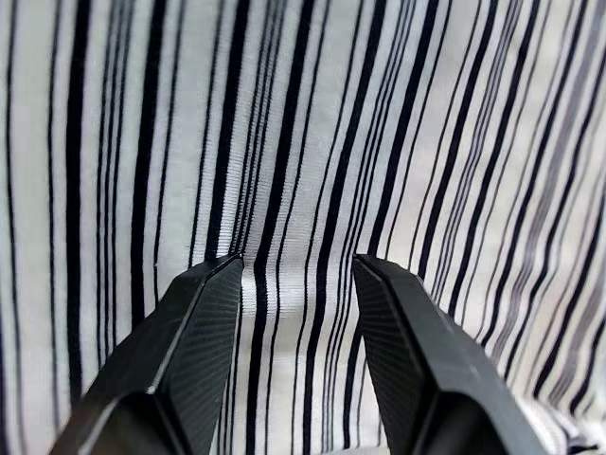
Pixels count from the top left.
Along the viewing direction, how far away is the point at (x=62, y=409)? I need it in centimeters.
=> 10.7 cm
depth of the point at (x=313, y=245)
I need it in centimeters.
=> 11.9 cm
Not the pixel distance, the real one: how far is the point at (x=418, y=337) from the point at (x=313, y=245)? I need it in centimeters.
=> 6.6 cm
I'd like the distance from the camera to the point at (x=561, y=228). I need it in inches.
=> 6.0 in
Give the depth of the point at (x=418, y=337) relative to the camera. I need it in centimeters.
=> 5.8 cm
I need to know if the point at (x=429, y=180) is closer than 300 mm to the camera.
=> yes
